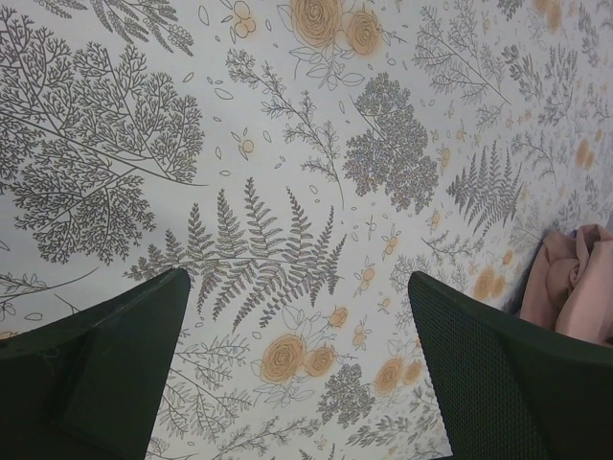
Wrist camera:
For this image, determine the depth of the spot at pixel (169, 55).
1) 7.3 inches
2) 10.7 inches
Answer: 1) 7.3 inches
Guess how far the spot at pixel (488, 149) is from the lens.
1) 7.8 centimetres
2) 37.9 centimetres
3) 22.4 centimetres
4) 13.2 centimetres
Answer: 2) 37.9 centimetres
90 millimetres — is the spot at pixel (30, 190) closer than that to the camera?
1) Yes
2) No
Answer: 2) No
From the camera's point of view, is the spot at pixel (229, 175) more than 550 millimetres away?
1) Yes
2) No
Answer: 2) No
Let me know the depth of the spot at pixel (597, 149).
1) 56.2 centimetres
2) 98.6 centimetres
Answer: 1) 56.2 centimetres
